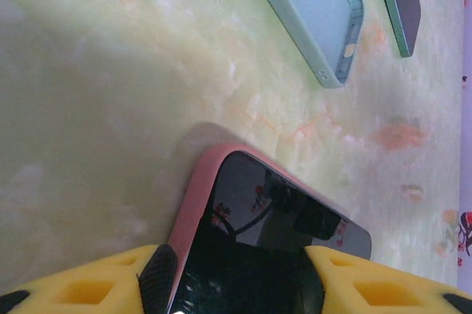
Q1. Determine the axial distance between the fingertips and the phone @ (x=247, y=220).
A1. 1.8 cm

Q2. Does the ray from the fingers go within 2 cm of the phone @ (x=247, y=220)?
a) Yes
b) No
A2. a

